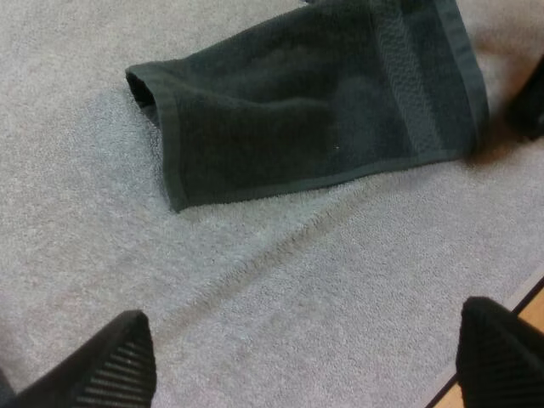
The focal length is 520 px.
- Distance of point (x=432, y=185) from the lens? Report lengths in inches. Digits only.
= 16.5
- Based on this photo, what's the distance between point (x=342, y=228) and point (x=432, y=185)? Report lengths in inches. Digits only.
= 3.4
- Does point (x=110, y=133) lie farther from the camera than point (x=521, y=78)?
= No
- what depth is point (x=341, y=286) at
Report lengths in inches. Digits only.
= 14.6
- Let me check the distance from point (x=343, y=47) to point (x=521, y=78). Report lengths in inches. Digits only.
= 7.1
